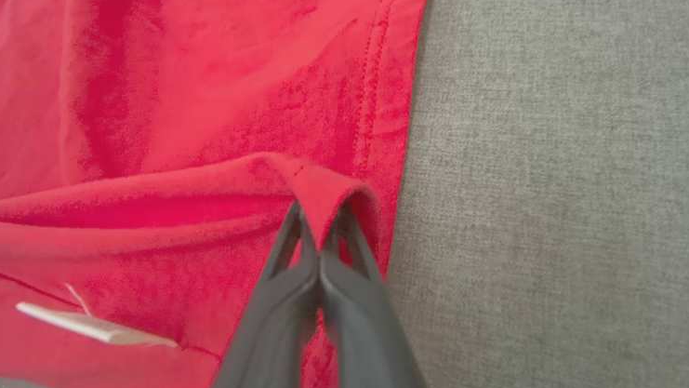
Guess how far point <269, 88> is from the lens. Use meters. 0.172 m
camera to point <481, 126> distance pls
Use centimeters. 14.8 cm
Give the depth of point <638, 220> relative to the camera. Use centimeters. 12.2 cm
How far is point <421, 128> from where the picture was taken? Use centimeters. 15.4 cm
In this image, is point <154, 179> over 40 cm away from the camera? no
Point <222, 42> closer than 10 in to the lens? yes
